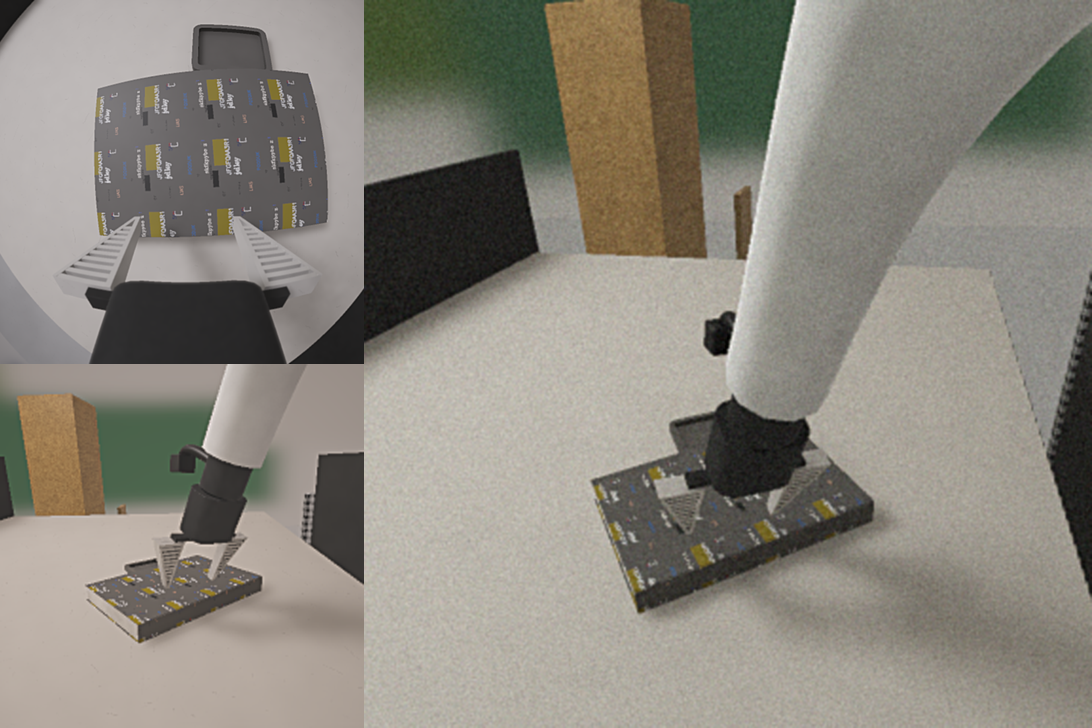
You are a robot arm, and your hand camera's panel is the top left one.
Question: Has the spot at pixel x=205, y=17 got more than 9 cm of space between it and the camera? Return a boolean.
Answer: True

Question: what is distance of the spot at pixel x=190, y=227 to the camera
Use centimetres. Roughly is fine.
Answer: Approximately 16 cm.

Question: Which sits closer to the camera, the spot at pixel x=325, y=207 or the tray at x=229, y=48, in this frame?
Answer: The spot at pixel x=325, y=207.

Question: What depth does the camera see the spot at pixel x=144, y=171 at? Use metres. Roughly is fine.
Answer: Approximately 0.17 m.

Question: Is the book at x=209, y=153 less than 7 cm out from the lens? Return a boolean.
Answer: False

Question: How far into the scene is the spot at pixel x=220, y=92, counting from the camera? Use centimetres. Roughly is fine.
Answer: Approximately 16 cm.

